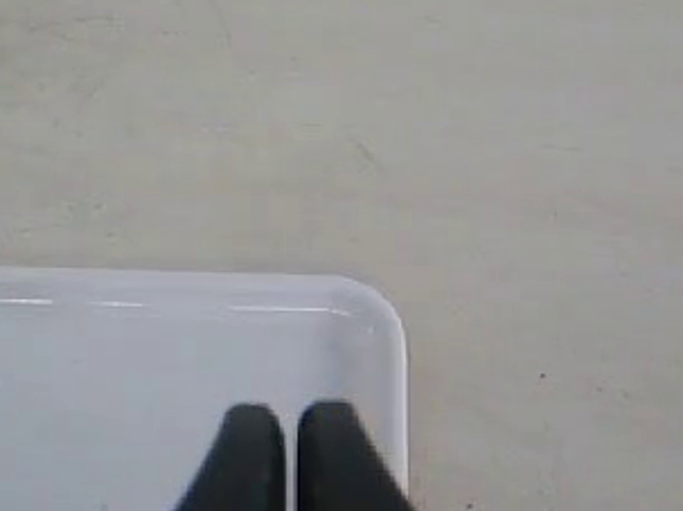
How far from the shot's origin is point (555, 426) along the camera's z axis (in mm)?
415

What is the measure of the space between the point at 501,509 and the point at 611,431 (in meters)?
0.05

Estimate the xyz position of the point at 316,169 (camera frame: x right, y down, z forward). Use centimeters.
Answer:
(-1.1, -3.8, 49.1)

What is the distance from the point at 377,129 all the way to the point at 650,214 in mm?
124

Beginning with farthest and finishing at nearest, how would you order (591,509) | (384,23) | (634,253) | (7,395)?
(384,23), (634,253), (7,395), (591,509)

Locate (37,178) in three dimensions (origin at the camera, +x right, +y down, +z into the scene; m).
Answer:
(-0.136, -0.034, 0.493)

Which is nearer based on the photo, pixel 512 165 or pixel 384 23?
pixel 512 165

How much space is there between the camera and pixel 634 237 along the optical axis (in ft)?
1.52

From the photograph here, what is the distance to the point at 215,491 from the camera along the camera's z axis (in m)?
0.10

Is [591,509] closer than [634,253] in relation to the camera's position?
Yes

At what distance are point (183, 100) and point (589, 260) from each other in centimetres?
20.0

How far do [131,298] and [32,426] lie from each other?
64mm

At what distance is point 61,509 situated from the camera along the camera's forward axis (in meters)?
0.40

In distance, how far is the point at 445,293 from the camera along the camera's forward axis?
0.45m

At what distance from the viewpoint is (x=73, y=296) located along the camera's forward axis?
0.45 meters

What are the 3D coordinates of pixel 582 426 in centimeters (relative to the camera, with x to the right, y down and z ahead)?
(8.8, 6.2, 41.5)

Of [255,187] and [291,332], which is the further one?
[255,187]

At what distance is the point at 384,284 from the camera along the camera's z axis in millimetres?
453

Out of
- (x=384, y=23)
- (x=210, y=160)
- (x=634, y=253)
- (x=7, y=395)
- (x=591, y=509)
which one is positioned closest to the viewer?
(x=591, y=509)

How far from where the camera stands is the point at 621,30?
53.9 cm

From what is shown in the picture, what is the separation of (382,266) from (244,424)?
1.146 feet

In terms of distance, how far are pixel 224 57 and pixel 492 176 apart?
0.479ft

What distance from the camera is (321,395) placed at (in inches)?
16.69
